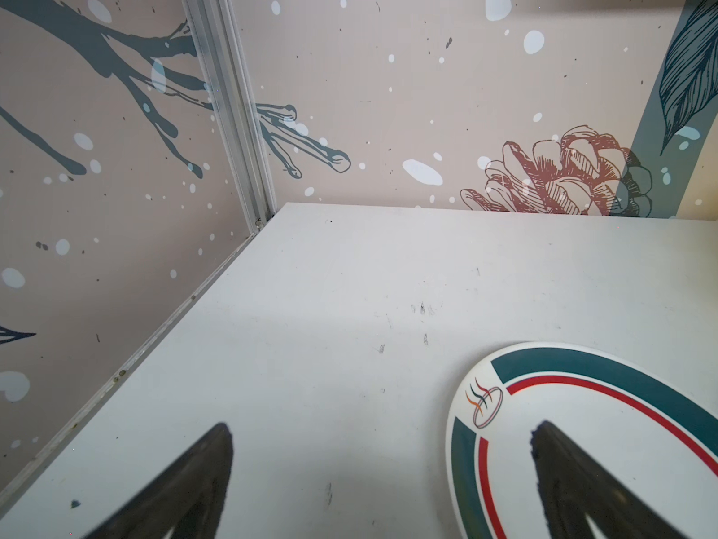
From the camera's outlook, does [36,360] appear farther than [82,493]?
Yes

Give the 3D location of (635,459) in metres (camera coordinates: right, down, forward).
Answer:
(0.171, 0.109, 0.177)

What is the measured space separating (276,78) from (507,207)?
383 millimetres

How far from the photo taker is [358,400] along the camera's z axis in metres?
0.23

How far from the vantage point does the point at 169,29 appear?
1.164ft

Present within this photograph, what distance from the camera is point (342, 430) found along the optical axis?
212 mm

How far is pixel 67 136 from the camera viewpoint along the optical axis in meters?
0.27

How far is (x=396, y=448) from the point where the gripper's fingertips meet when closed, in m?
0.12

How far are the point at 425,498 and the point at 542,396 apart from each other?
0.11m

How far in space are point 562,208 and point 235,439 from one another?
1.609 ft

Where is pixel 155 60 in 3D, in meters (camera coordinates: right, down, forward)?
(-0.221, -0.213, 0.342)

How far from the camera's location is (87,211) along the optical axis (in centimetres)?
29.2

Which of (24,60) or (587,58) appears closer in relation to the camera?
(24,60)

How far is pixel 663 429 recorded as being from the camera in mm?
186

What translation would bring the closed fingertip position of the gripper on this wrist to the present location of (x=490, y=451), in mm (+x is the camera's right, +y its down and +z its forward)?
(76, 57, 91)

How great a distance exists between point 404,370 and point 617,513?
18.9 centimetres

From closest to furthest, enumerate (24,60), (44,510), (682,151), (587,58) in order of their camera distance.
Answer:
(44,510), (24,60), (587,58), (682,151)

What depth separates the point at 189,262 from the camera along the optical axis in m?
0.41

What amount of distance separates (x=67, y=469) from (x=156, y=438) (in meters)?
0.05

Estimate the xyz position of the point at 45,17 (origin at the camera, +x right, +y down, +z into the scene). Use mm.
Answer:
(-246, -186, 253)

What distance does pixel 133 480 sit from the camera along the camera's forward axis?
20.2 cm

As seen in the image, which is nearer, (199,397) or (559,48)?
(199,397)

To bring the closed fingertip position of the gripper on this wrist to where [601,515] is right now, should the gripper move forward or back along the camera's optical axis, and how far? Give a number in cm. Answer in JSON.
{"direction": "back", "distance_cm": 3.2}

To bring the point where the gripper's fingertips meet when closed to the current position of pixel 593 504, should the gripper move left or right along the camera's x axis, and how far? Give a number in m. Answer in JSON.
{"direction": "right", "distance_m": 0.047}

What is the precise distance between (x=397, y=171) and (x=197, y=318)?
32.5 cm

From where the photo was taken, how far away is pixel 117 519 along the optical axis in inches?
2.59

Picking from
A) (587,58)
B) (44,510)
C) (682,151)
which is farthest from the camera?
(682,151)
